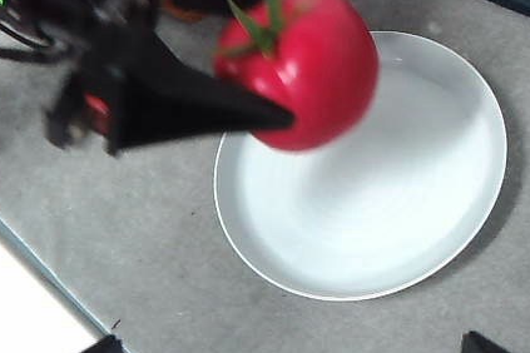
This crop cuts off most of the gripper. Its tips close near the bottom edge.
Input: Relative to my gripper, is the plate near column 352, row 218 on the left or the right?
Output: Right for the plate near column 352, row 218.
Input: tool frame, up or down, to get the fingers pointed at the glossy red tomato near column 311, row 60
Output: It's up in the gripper's frame.
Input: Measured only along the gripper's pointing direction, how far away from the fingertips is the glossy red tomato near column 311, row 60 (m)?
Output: Approx. 0.147 m.
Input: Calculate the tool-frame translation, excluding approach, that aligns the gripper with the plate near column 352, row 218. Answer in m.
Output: The gripper should go 0.038 m to the right and 0.057 m down.
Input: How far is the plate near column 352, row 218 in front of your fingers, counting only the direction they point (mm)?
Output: I'd say 225 mm.
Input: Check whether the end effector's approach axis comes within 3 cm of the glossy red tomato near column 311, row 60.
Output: no
